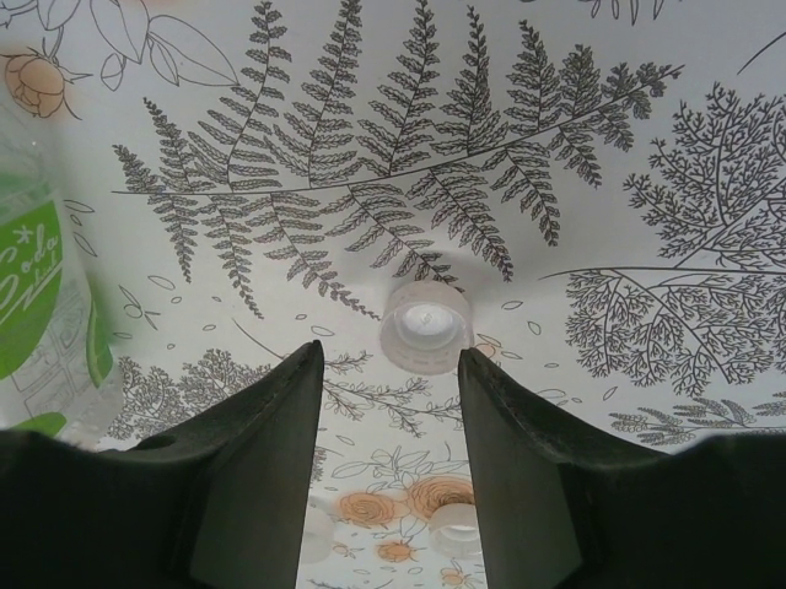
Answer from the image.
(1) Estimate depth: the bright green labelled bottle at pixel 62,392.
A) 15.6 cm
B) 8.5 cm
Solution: A) 15.6 cm
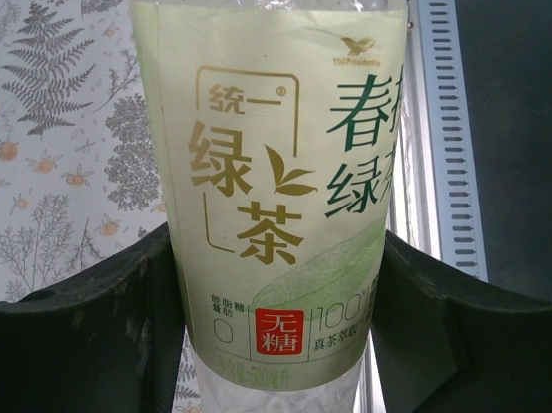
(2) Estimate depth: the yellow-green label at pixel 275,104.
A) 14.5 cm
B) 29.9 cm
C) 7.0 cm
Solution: C) 7.0 cm
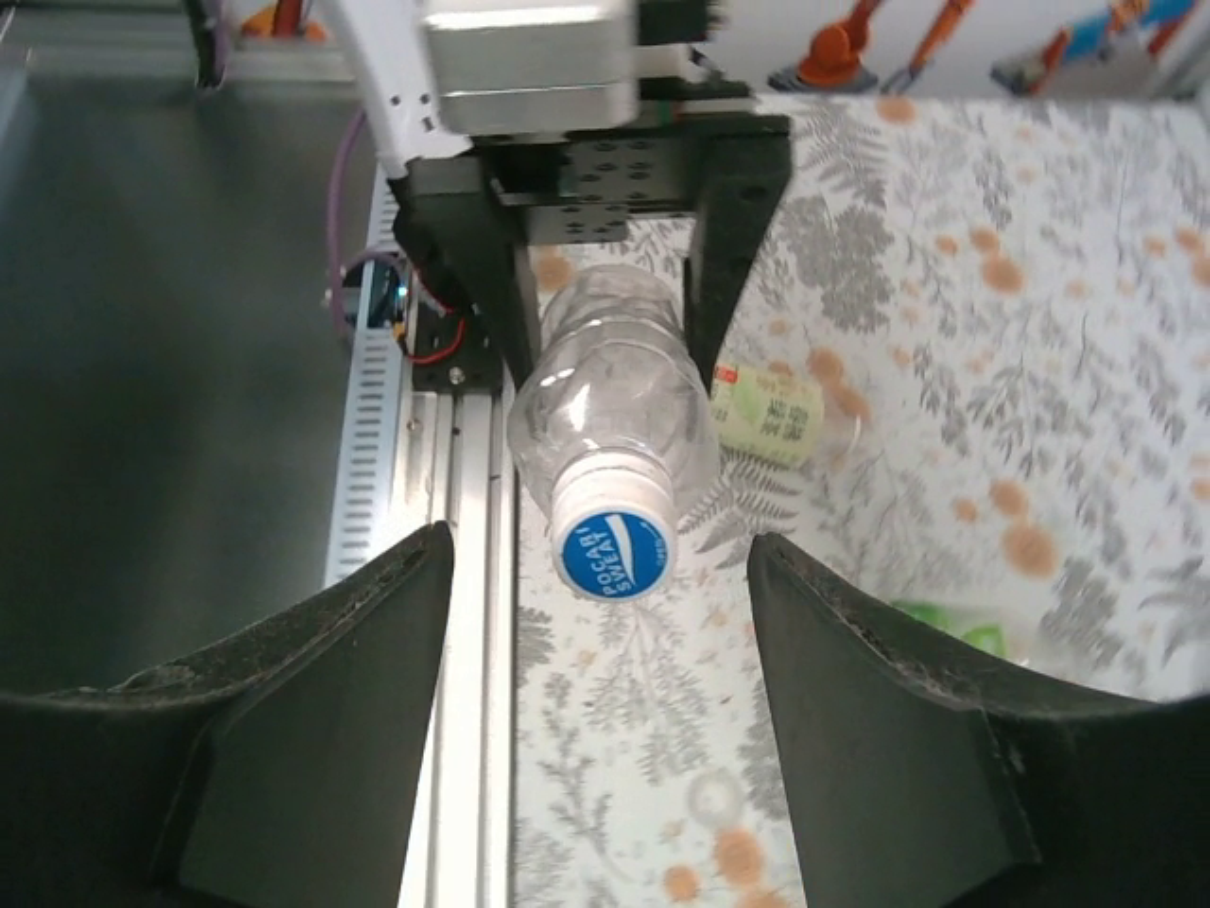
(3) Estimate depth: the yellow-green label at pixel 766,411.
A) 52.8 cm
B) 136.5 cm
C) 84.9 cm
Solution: A) 52.8 cm
